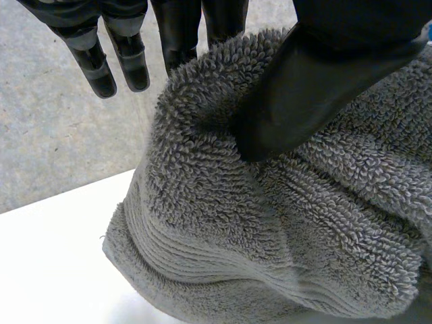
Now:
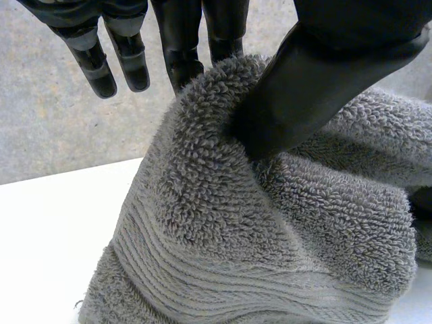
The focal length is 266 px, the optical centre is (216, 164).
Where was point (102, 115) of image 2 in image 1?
[61, 138]
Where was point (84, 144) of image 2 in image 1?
[45, 171]
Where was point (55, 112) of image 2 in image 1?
[7, 142]
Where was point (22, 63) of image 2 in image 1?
out of view
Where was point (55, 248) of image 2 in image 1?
[18, 295]
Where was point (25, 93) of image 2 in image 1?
out of view
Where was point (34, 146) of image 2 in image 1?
out of view
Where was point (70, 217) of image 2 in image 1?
[35, 255]
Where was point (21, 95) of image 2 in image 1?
out of view
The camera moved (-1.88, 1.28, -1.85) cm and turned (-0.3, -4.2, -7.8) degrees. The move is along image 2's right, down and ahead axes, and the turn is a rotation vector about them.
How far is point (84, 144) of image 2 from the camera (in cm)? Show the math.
Same point in image 1: (45, 171)
Lens distortion: small
Corrected for the turn = (45, 171) rotated by (0.3, 4.2, 7.8) degrees = (72, 148)
Parallax in x = 72 − 84 = -12 px
Pixels from centre = 72 − 216 = -144 px
Depth = (focal length × move right − pixels from centre × move ahead) ÷ parallax = (266 × (-1.88) − (-144) × (-1.85)) ÷ (-12) = (-500.08 − 266.4) ÷ (-12) = -766.48 ÷ (-12) = 63.9 cm
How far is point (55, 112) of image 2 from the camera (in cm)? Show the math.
Same point in image 1: (7, 142)
Lens distortion: small
Corrected for the turn = (7, 142) rotated by (0.3, 4.2, 7.8) degrees = (41, 116)
Parallax in x = 41 − 55 = -14 px
Pixels from centre = 41 − 216 = -175 px
Depth = (focal length × move right − pixels from centre × move ahead) ÷ parallax = (266 × (-1.88) − (-175) × (-1.85)) ÷ (-14) = (-500.08 − 323.75) ÷ (-14) = -823.83 ÷ (-14) = 58.8 cm
